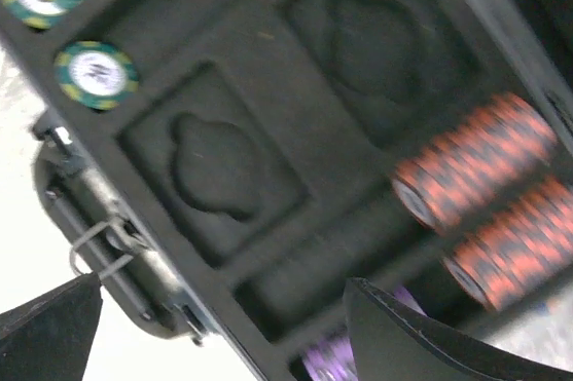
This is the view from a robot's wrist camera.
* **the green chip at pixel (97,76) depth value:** 9.2 inches
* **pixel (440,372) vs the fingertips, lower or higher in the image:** lower
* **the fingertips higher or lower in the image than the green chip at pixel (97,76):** lower
